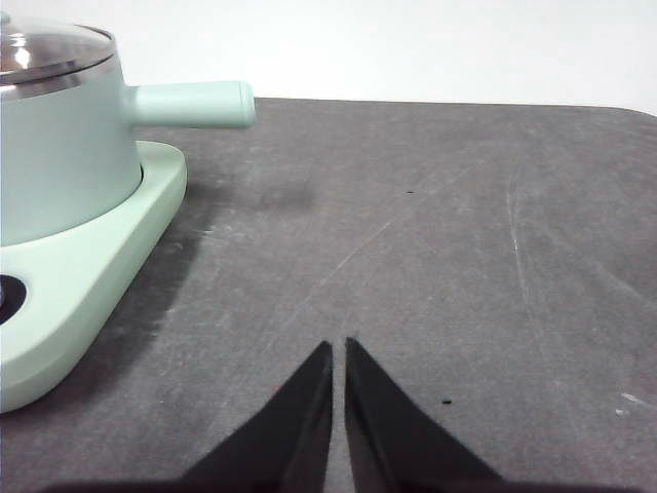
> Please compute the straight-line distance between the surface at (387, 274) and the surface at (455, 86). No need to be exact. Don't use digits.
Forty-three centimetres
> Compute the depth of the surface at (627, 408) in camera coordinates. No need to be exact. Don't use digits.
Twenty-five centimetres
> Measure the surface at (194, 344) to the surface at (374, 253), straight line. No need to be exact. Don't use digits.
Fifteen centimetres
> Is the surface at (194, 344) less than 20 centimetres from the camera? Return a boolean.
False
